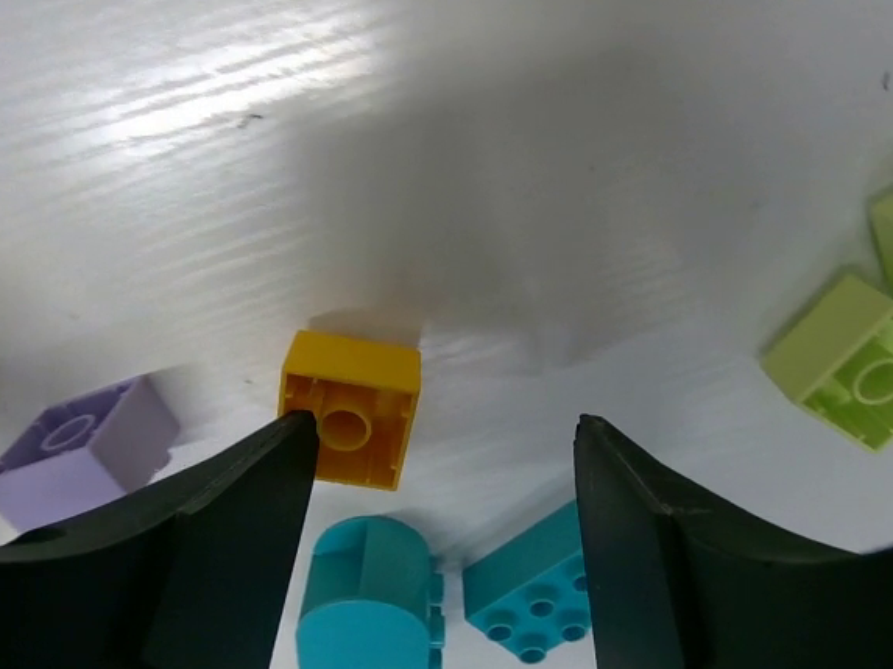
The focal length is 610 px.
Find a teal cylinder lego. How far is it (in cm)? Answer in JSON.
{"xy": [370, 619], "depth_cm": 16.8}
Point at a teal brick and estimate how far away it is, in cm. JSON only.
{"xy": [530, 596], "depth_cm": 18.2}
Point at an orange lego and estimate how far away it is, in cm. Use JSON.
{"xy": [351, 409], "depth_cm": 14.4}
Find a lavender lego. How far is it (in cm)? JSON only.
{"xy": [78, 448], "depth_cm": 14.4}
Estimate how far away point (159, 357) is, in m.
0.16
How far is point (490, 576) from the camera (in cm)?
19.4
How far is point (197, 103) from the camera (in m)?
0.13
